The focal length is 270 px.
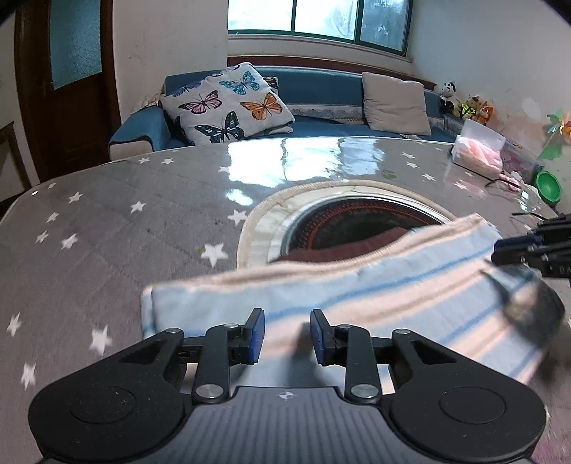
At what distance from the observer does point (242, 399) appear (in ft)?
0.198

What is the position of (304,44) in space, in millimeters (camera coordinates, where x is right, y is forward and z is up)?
(153, 1852, 1857)

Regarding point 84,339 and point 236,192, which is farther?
point 236,192

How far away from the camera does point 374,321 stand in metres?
0.189

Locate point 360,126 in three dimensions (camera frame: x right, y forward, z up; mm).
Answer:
(533, 1733, 909)

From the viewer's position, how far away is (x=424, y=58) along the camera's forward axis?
78.45 inches

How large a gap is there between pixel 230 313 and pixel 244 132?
1.272 m

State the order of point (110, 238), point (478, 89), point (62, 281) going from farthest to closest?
point (478, 89)
point (110, 238)
point (62, 281)

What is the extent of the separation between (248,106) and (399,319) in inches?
54.05

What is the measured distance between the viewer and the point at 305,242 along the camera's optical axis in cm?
26.6

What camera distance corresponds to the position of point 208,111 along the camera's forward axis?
1.182 metres

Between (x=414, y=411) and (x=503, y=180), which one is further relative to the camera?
(x=503, y=180)

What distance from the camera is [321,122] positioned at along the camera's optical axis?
64.33 inches

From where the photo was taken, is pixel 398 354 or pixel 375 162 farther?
pixel 375 162

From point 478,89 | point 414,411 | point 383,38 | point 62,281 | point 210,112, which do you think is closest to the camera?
point 414,411

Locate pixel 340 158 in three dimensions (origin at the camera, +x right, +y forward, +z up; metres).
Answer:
(0.088, 0.421, 0.155)

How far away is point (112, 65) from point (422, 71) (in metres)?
2.867

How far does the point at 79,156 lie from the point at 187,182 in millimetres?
2043

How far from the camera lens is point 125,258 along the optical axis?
22.7cm

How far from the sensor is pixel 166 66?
4.281ft

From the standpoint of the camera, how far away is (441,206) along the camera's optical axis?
1.110 feet

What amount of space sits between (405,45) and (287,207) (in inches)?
127.00

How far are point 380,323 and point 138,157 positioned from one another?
45.8 centimetres
